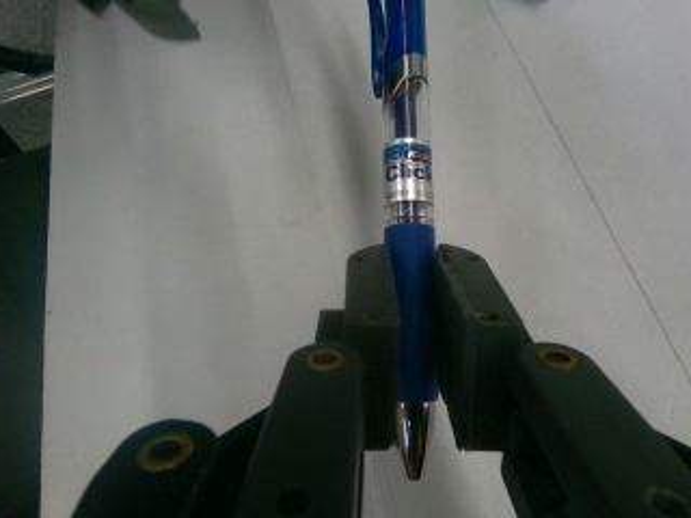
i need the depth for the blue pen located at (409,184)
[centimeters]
9.0 cm
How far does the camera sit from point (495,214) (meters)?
0.160 m
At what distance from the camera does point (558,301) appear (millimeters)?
145 mm
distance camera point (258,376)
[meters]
0.155 m
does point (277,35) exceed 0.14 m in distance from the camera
yes
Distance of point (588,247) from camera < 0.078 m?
no
